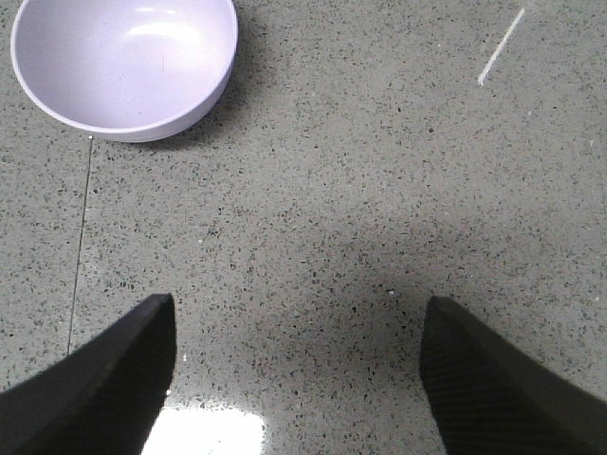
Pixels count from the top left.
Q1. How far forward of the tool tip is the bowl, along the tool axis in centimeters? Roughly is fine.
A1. 24 cm.

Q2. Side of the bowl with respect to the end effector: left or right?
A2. Left.

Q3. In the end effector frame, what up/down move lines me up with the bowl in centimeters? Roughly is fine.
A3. 4 cm up.

